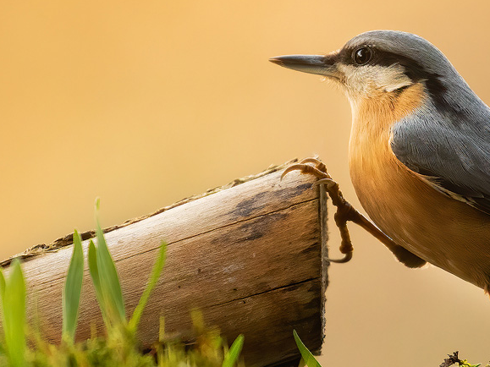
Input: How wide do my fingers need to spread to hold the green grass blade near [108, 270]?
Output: 0.4 cm
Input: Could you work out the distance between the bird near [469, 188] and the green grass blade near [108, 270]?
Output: 9.8 cm
